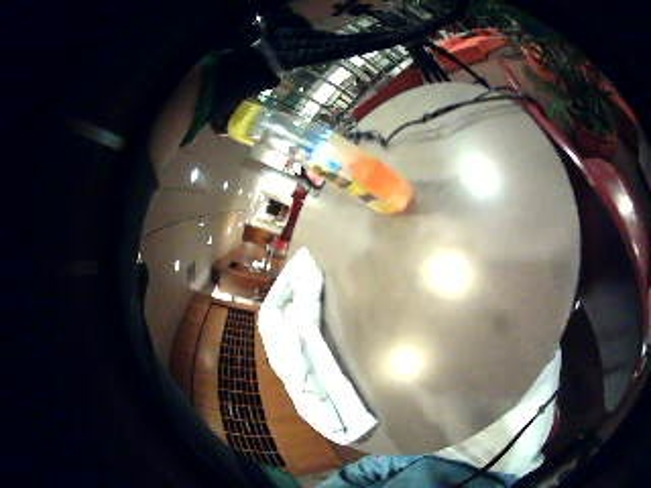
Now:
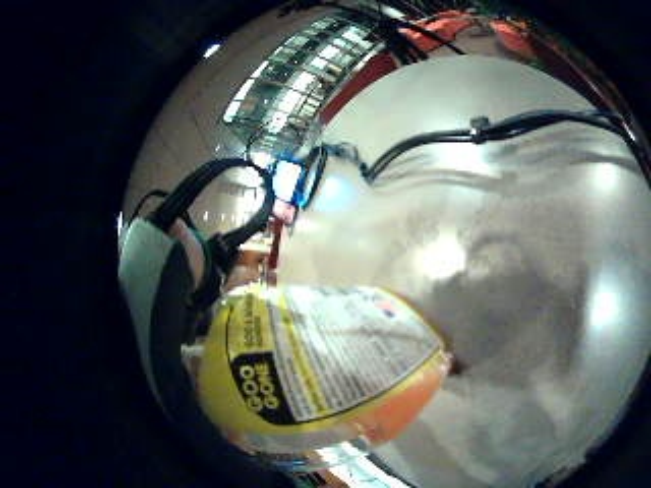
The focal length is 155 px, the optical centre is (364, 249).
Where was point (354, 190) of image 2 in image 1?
[376, 153]
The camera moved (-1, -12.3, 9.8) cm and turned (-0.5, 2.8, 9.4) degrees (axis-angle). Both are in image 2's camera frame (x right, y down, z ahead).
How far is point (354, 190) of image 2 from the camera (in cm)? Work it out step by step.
Same point in image 1: (376, 153)
Lens distortion: too large to triangulate
Estimated depth ≈ 17.3 cm
